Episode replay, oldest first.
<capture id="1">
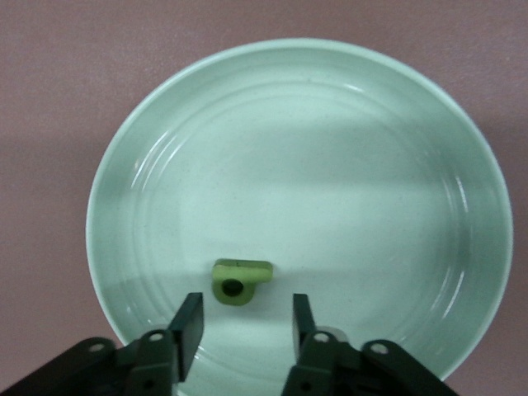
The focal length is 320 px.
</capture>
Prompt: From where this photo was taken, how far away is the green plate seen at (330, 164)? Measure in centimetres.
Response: 16.1

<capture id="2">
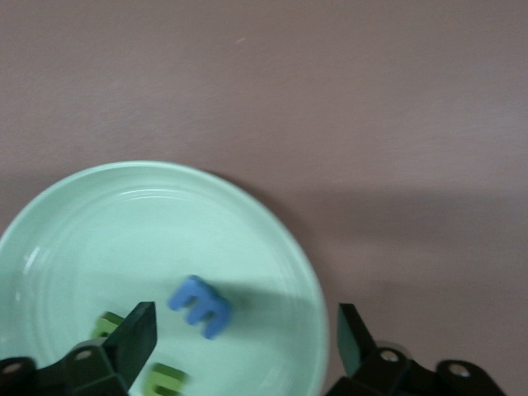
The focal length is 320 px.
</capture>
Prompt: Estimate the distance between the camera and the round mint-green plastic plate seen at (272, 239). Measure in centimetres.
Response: 18.3

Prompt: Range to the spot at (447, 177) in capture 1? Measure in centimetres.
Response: 15.3

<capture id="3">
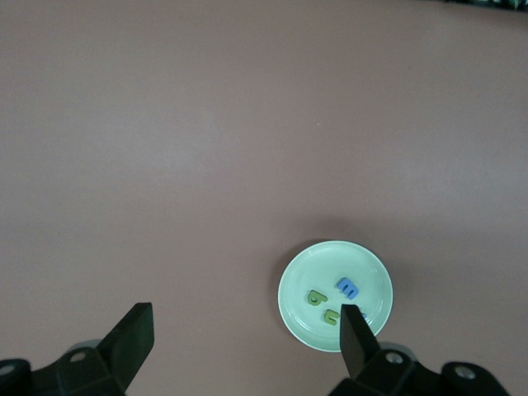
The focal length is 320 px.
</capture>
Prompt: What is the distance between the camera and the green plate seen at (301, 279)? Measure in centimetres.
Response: 57.9

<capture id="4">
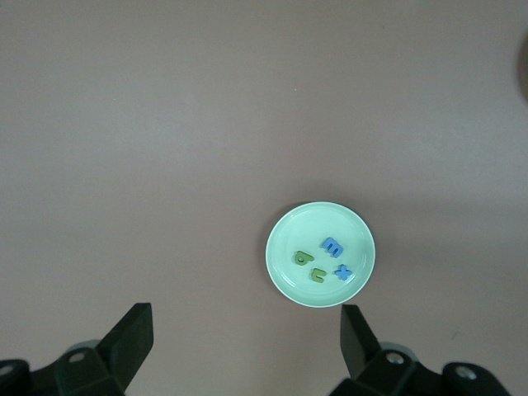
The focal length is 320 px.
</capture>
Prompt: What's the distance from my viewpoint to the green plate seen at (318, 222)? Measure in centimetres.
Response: 60.0

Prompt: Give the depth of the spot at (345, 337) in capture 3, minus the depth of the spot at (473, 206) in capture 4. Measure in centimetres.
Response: -46.0

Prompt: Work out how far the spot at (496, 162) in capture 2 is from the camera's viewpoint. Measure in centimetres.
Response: 18.9

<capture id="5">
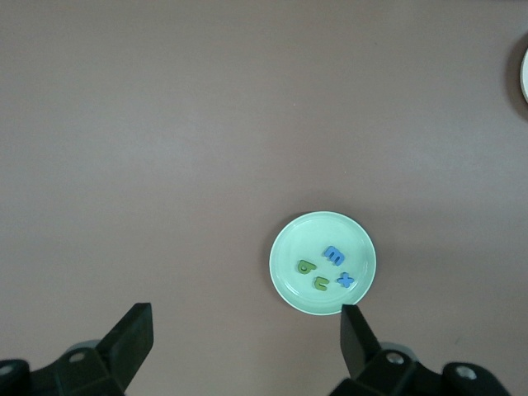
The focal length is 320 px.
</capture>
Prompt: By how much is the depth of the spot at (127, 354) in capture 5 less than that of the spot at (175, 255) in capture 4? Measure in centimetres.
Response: 49.1

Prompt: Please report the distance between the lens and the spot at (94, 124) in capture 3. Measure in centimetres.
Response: 56.6

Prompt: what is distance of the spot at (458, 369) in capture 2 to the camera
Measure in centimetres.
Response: 9.6

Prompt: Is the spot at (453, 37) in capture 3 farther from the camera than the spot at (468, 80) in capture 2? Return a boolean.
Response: true

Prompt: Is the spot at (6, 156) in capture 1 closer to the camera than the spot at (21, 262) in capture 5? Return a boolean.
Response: true

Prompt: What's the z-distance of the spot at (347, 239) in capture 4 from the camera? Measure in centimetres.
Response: 60.2

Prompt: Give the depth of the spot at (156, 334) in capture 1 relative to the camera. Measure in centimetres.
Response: 11.7

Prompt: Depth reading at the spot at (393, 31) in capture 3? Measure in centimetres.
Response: 55.6

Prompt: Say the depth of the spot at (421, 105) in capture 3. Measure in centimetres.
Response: 56.4

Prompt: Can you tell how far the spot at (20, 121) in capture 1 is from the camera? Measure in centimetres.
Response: 16.8

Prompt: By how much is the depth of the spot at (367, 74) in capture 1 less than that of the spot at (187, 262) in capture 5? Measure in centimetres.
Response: 49.4

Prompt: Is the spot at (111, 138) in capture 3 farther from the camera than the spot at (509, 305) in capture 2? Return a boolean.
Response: true

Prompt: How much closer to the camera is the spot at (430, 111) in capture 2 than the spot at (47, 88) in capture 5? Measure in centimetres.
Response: 41.3

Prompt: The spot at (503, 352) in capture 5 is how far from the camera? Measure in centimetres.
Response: 63.9

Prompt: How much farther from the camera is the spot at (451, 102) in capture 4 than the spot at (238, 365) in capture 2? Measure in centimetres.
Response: 37.2

